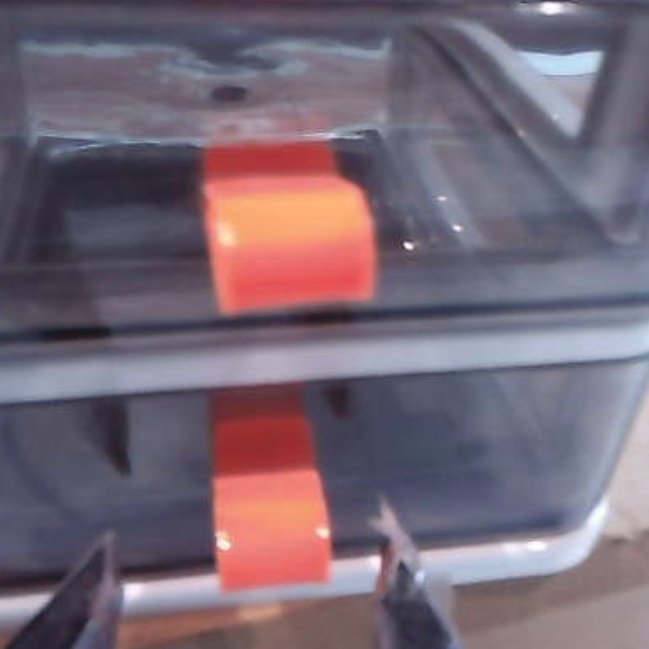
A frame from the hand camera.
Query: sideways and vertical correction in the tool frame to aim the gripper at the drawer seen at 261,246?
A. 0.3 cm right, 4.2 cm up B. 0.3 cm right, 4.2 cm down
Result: A
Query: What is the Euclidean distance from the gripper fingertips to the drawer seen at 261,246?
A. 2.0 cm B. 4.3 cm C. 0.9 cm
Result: B
